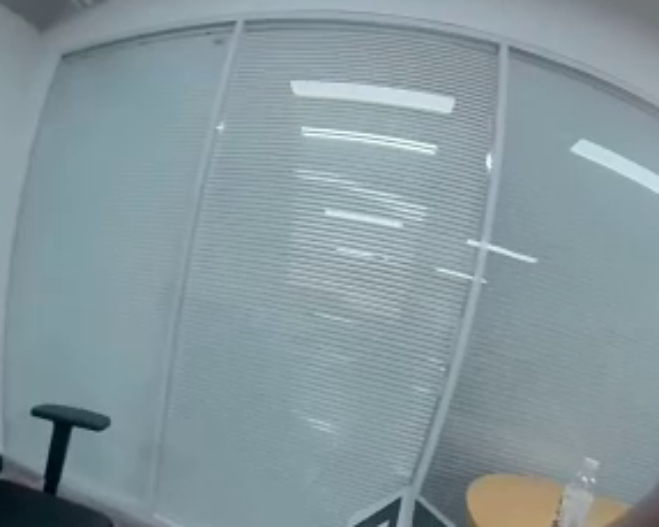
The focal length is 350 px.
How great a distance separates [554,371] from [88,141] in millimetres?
2237

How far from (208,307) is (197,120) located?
82.0 centimetres

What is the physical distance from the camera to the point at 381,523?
0.157 metres

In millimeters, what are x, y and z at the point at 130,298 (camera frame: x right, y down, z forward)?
(-849, 108, 1355)

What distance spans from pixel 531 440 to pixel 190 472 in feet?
4.424

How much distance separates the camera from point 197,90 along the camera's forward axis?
1511 millimetres

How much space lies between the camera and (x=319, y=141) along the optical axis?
138.5 centimetres

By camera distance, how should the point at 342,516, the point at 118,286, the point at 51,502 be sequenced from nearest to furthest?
the point at 51,502 → the point at 342,516 → the point at 118,286

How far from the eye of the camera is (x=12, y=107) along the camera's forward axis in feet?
4.946

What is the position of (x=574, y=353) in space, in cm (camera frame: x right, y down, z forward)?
(87.5, 25.5, 111.8)

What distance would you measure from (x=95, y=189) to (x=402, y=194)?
4.432 ft

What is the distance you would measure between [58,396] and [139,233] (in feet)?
3.031

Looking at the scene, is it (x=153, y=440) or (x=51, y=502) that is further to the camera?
(x=153, y=440)

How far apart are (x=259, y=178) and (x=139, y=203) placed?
550 millimetres

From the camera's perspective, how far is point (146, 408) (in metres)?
1.248

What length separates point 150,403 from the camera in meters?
1.251

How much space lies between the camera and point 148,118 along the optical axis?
1.519 meters

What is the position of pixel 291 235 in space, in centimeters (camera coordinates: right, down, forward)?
(-13.8, -10.4, 132.3)

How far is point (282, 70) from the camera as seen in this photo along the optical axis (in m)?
1.476

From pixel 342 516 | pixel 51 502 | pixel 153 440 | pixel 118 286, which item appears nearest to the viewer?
pixel 51 502

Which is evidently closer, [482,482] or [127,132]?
[482,482]

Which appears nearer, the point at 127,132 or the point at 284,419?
the point at 284,419

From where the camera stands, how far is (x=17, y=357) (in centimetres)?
137.4
